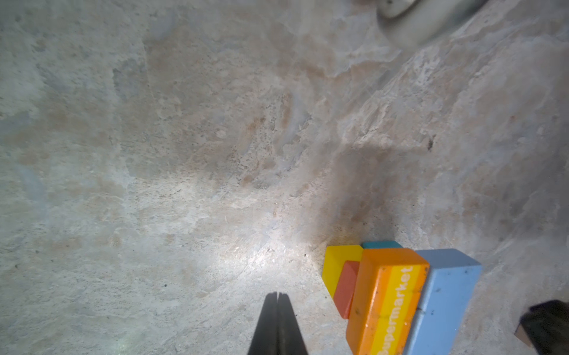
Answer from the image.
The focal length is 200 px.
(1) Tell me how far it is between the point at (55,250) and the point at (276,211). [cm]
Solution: 14.7 centimetres
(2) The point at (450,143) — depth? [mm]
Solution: 147 millimetres
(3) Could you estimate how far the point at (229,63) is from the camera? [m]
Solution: 0.113 metres
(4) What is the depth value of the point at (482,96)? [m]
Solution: 0.140 metres
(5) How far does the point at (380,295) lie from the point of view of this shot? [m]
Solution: 0.098 metres
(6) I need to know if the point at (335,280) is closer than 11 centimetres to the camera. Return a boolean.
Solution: False
